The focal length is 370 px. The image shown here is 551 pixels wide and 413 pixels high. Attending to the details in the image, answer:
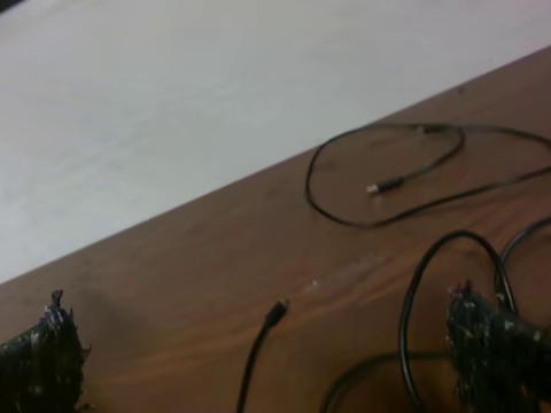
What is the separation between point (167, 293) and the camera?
0.451m

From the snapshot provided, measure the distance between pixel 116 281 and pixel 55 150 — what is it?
241 millimetres

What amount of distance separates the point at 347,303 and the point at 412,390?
0.380 feet

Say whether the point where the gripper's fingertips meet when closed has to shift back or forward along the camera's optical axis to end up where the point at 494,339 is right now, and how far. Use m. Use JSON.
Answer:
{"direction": "back", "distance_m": 0.018}

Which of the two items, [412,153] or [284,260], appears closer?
[284,260]

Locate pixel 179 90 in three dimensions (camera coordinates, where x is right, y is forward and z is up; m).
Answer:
(-0.146, 0.557, 0.177)

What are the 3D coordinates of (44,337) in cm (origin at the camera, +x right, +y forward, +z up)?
(-5.2, 8.0, -2.9)

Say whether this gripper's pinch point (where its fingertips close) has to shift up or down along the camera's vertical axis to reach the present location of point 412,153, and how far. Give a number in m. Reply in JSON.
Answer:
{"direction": "up", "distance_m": 0.104}

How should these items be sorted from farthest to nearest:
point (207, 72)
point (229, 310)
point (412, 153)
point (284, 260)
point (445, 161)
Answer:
point (207, 72)
point (412, 153)
point (445, 161)
point (284, 260)
point (229, 310)

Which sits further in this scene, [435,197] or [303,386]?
[435,197]

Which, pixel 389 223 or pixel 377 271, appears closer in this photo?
pixel 377 271

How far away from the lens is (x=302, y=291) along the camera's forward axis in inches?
14.51

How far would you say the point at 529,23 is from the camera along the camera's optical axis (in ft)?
1.892

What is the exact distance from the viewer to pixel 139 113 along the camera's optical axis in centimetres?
56.5

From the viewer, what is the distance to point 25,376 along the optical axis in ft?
0.241

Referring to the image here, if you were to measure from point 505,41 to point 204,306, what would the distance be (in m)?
0.590

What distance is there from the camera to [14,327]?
525mm

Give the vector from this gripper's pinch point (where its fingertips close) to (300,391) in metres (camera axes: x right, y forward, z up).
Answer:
(0.024, 0.190, -0.107)

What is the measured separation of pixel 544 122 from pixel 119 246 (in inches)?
24.29

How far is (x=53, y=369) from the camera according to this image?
0.271ft

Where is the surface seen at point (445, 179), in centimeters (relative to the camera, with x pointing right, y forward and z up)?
(19.0, 42.8, 3.0)

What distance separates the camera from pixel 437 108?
1.867ft

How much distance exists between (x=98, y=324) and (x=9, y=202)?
12.63 inches

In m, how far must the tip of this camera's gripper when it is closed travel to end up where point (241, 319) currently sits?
0.287

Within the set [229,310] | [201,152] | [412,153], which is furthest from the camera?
[201,152]

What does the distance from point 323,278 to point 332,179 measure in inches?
7.31

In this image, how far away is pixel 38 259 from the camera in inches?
26.38
